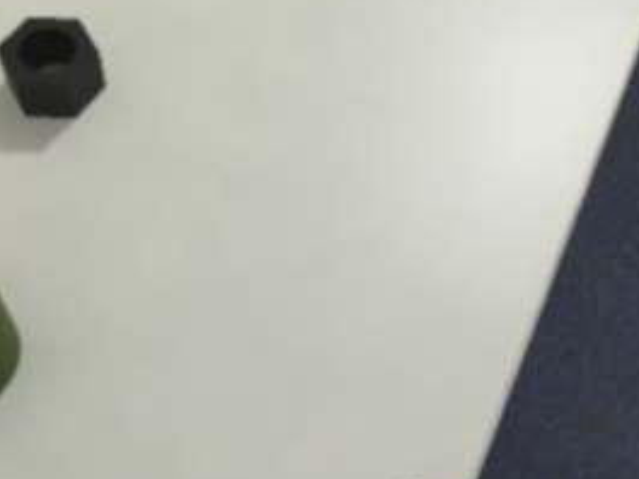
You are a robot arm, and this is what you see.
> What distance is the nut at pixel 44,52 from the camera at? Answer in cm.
about 32 cm
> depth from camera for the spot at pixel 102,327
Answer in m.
about 0.26 m
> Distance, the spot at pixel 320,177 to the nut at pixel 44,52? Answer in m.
about 0.11 m
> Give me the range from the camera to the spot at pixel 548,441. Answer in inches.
about 47 in
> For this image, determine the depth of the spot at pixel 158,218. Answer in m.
about 0.29 m
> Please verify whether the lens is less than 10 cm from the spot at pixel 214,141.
nope
